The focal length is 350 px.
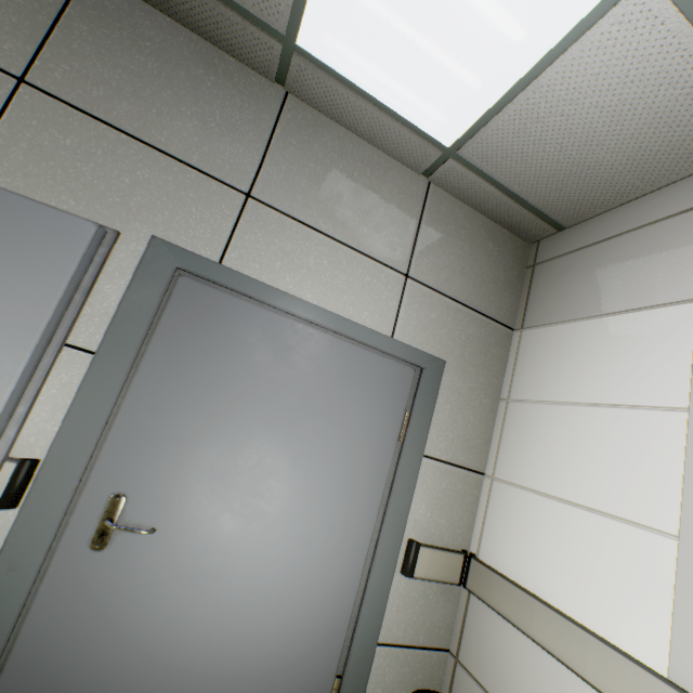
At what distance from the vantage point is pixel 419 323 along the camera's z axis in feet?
7.02

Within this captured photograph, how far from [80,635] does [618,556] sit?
2.21m

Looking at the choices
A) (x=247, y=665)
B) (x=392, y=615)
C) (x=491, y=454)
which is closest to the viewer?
(x=247, y=665)

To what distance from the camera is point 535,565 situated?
68.4 inches

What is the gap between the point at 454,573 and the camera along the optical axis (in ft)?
6.53

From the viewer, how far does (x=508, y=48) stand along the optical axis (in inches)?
56.7

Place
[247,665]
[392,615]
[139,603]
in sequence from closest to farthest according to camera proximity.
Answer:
[139,603] < [247,665] < [392,615]

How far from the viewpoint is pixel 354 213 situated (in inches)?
80.4

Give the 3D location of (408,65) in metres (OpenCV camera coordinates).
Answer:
(0.29, -1.32, 1.62)

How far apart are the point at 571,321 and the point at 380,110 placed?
5.32ft

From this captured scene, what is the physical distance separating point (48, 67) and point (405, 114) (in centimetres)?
167

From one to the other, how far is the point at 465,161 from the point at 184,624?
9.05 ft

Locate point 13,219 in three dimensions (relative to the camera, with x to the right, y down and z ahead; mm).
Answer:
(-1156, -442, 1203)

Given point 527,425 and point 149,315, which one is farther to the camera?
point 527,425

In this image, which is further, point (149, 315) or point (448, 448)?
point (448, 448)

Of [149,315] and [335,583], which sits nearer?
[149,315]

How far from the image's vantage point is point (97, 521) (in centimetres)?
142

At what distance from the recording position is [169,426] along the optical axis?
156cm

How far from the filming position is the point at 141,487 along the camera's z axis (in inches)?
58.8

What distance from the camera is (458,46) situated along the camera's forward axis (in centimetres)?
149

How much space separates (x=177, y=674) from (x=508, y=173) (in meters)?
2.99

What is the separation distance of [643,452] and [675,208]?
1.24m

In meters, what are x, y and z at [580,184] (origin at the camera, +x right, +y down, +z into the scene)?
(1.33, -0.92, 1.96)
